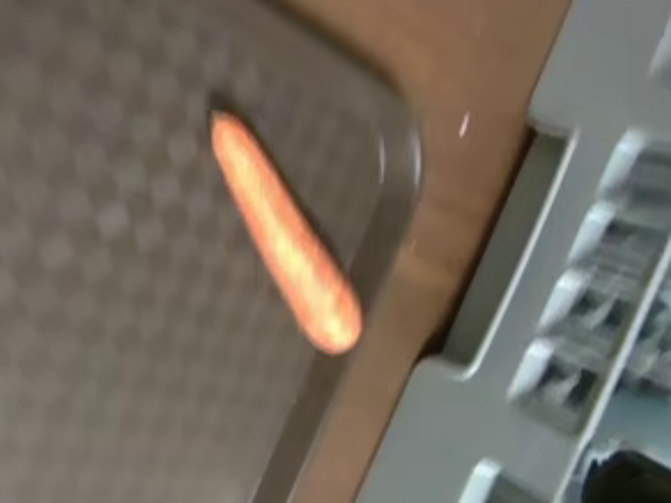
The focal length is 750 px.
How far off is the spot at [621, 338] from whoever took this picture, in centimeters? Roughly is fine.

39 centimeters

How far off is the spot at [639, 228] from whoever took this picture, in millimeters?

404 millimeters

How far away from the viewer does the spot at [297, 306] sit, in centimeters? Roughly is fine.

35 centimeters

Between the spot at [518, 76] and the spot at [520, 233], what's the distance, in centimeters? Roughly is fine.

9 centimeters

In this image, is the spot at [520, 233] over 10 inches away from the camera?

Yes

